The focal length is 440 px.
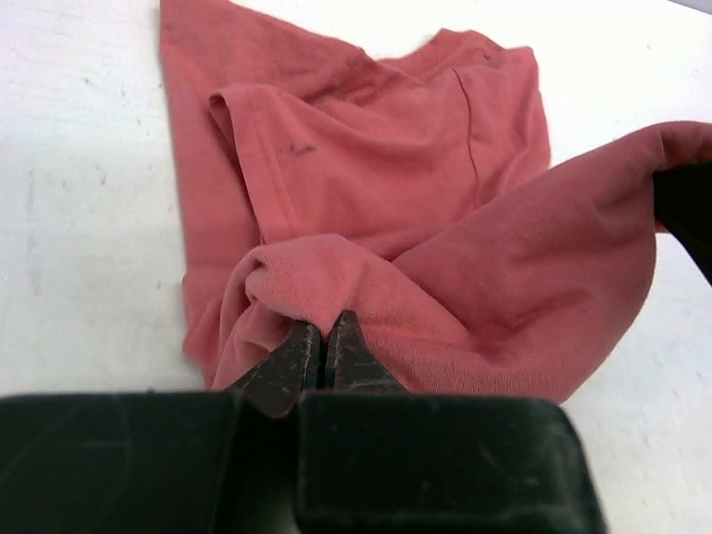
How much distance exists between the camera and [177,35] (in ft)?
0.834

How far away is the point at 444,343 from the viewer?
0.554 ft

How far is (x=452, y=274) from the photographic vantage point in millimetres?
181

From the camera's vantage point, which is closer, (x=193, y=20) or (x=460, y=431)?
(x=460, y=431)

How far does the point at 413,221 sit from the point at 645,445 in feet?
0.730

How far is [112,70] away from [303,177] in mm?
124

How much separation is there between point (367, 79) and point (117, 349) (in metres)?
0.215

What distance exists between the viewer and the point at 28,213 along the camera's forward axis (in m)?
0.213

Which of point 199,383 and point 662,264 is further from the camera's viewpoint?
point 662,264

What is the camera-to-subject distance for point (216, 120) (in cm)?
24.3

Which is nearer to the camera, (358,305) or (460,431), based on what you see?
(460,431)

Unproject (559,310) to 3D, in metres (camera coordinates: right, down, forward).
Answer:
(0.085, 0.016, 0.174)

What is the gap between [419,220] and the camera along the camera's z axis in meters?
0.265

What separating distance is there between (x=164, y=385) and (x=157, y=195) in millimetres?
100

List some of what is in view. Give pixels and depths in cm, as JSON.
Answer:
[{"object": "cloth", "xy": [378, 200], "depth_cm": 25.6}]

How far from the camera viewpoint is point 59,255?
213 mm

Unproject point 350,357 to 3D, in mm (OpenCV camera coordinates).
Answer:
(1, 20, 99)

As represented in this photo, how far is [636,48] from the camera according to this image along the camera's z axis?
0.408 meters
